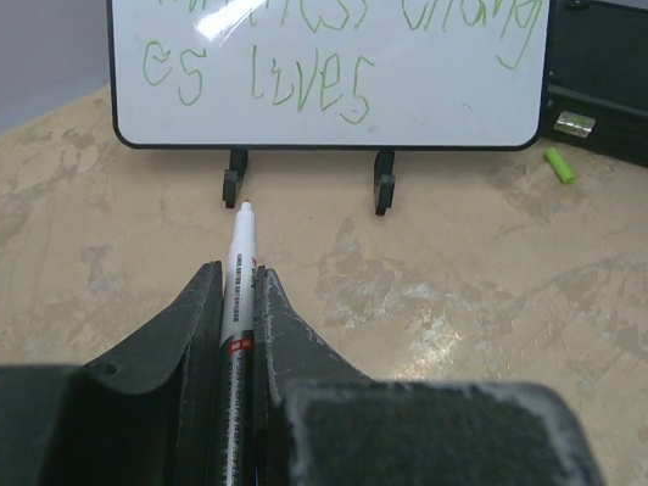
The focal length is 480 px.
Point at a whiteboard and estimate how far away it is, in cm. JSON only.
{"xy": [300, 23], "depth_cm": 44.3}
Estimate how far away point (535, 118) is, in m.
0.426
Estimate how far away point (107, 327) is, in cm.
41.0
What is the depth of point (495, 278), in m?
0.412
